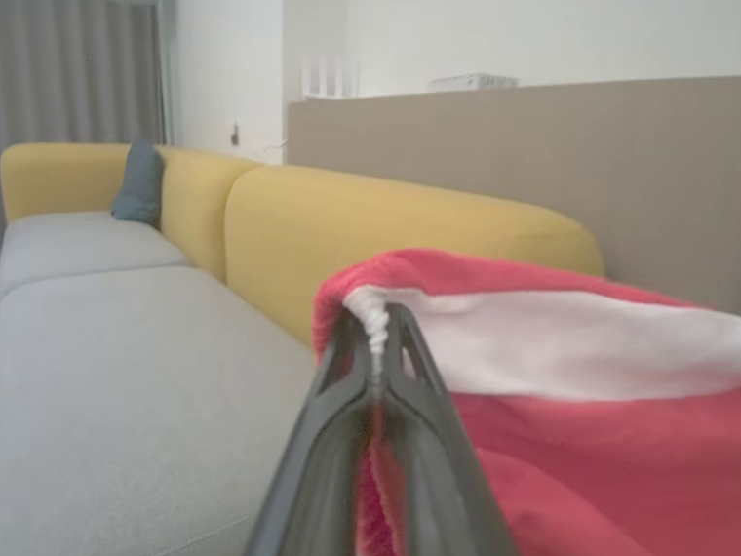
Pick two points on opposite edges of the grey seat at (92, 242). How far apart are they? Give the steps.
Actual size ≈ 56.9 cm
Edges: (1, 261), (156, 230)
Apparent size = √((156 - 1)² + (261 - 230)²) = 158 px
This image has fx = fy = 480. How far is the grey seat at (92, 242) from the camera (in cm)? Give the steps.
Depth = focal length × actual size / apparent size = 480 × 56.9 / 158 = 172.9 cm
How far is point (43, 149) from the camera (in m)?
2.319
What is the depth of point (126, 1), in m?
2.750
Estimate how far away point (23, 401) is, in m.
0.733
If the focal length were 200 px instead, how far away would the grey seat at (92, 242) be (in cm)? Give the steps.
Depth = focal length × actual size / apparent size = 200 × 56.9 / 158 = 72.0 cm
